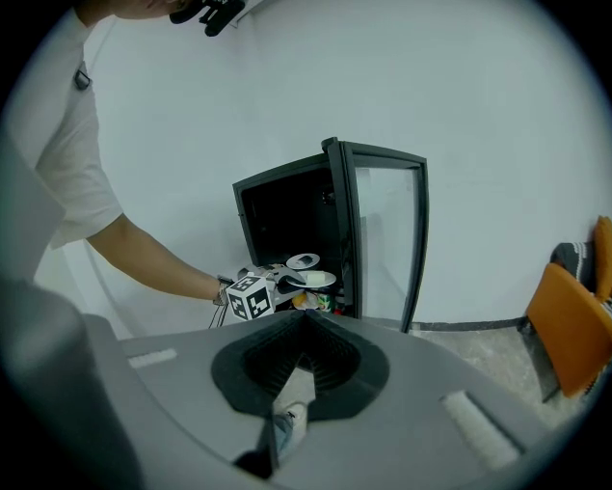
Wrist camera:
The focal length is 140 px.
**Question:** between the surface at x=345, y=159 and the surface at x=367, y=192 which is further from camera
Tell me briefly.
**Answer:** It's the surface at x=367, y=192.

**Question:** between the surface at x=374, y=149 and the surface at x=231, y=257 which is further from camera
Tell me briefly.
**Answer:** It's the surface at x=231, y=257.

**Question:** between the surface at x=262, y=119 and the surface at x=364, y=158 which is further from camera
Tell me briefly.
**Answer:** It's the surface at x=262, y=119.

